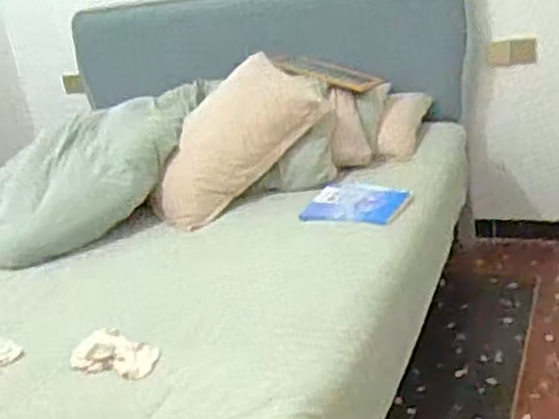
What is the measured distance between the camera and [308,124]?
2.269 m

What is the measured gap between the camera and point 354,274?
5.972 feet

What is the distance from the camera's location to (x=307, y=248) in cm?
200.8

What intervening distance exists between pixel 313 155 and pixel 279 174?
4.85 inches

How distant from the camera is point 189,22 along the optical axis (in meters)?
2.799

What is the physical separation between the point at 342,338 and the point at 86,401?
0.566 metres

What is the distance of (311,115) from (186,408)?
3.722ft

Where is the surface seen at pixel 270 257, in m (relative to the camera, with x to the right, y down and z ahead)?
(-0.026, 0.134, 2.032)

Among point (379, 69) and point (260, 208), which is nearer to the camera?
point (260, 208)

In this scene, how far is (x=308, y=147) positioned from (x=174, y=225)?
48.4 cm

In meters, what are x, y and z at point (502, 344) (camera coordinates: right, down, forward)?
(0.668, 0.406, 2.195)

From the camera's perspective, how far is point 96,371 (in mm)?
1492

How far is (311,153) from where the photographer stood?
226.5 centimetres

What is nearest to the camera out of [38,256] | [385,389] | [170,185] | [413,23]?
[385,389]

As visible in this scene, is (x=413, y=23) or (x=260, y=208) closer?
(x=260, y=208)

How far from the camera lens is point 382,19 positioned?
2.616 meters

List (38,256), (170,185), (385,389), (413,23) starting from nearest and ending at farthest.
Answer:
1. (385,389)
2. (38,256)
3. (170,185)
4. (413,23)

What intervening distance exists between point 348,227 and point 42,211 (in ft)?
2.841

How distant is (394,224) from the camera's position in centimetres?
194.6

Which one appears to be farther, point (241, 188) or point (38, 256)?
point (241, 188)

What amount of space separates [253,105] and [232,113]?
7.2 cm

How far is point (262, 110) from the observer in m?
2.265

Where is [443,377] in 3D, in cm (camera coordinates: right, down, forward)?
(47.3, 48.6, 209.8)
